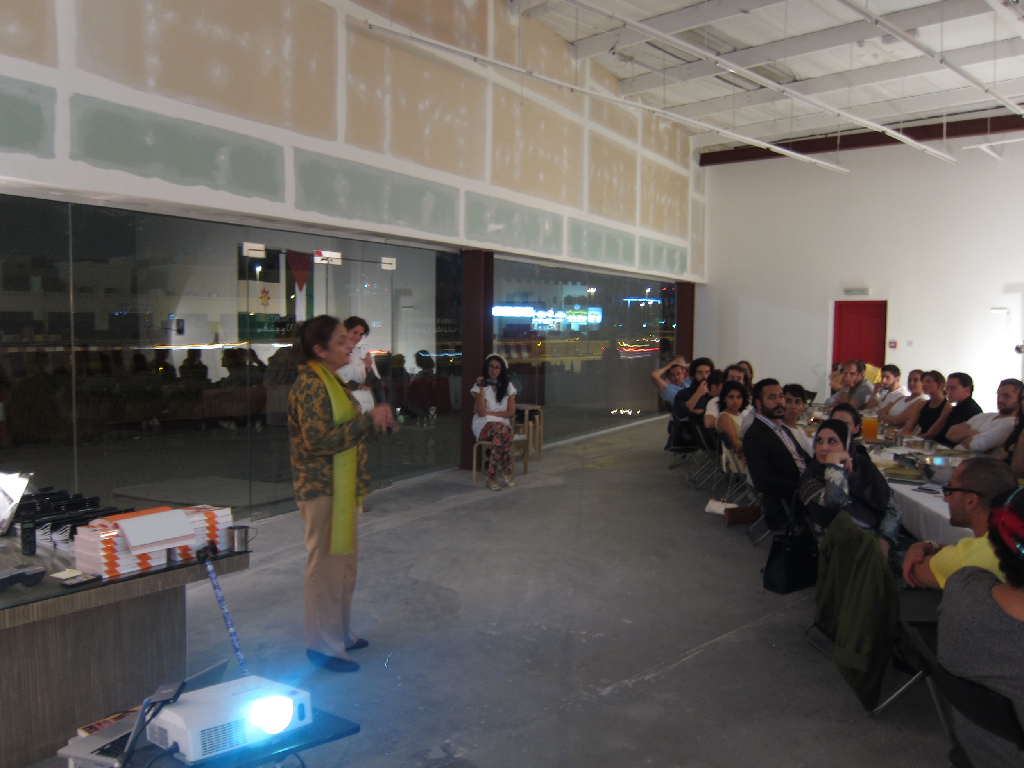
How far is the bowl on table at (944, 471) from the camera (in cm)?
465.6
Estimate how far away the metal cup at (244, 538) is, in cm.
299.0
